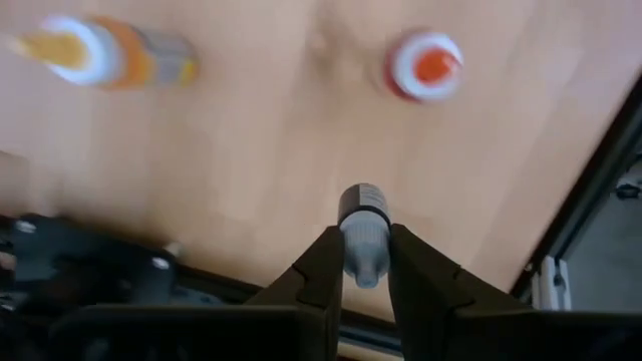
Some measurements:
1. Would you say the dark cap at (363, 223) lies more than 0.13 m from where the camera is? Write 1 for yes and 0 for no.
0
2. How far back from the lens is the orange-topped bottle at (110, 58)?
0.145 m.
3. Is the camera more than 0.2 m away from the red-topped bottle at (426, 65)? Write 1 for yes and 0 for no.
0
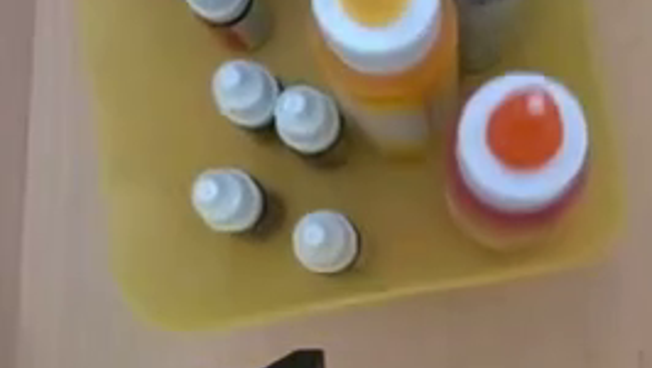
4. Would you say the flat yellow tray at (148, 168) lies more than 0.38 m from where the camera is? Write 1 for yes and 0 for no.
0
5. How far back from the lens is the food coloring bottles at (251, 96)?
0.233 m.
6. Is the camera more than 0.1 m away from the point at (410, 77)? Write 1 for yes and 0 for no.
1
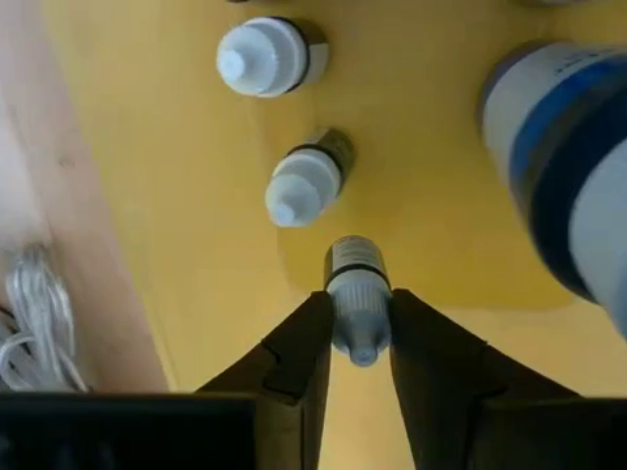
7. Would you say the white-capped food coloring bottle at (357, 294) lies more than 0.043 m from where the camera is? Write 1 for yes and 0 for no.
1
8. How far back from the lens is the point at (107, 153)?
0.163 m.
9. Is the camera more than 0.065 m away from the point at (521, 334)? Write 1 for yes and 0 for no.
1
